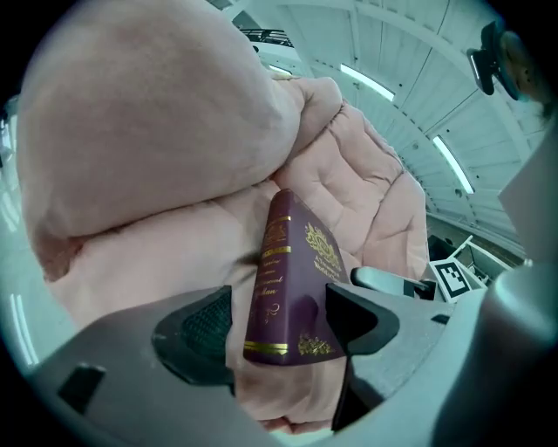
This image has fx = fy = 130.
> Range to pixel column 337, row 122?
Looks like 38.3 cm.
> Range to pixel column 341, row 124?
Looks like 38.1 cm.
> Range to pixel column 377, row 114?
Looks like 253.2 cm.
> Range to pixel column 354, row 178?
Looks like 42.4 cm.
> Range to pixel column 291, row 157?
Looks like 34.5 cm.
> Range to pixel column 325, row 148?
Looks like 38.2 cm.
